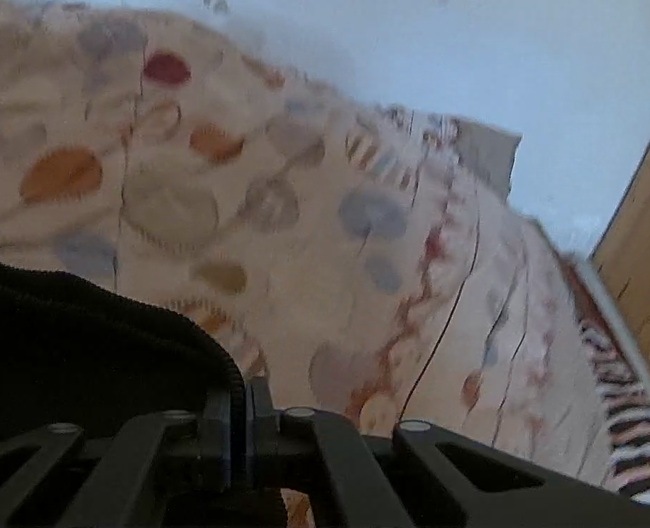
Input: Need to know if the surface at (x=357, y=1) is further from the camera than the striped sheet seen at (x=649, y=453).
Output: yes
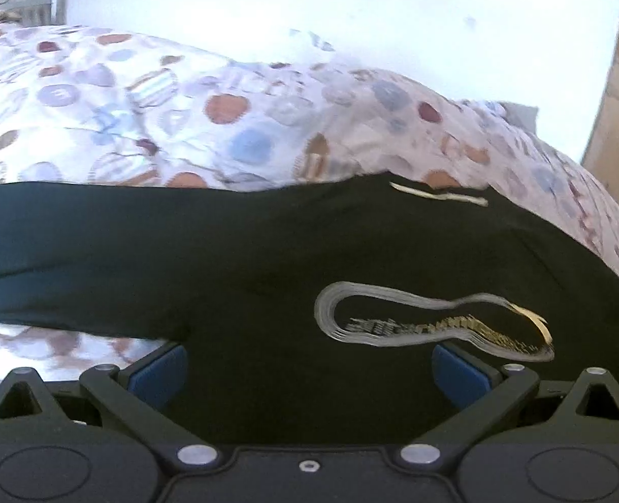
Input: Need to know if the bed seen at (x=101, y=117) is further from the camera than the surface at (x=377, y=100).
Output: no
